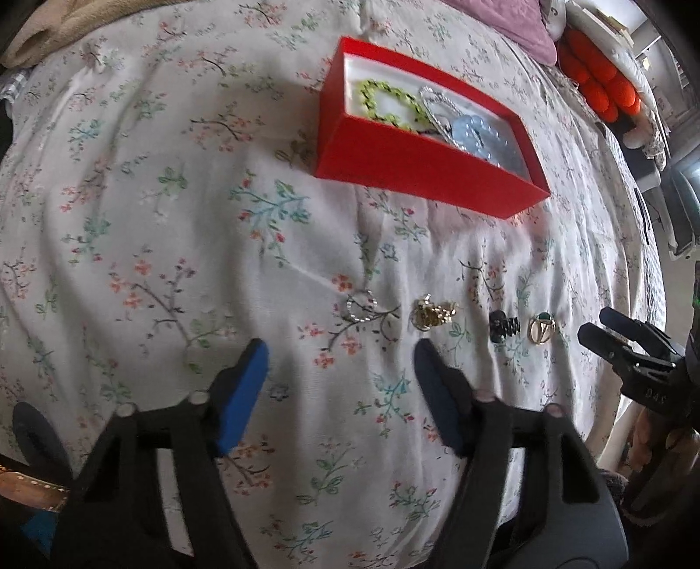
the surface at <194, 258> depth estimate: 0.13 m
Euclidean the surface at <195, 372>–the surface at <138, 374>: 0.04 m
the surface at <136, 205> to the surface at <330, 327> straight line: 0.14 m
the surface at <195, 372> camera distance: 0.12 m
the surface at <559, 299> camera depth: 0.21 m
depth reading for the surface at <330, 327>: 0.14 m
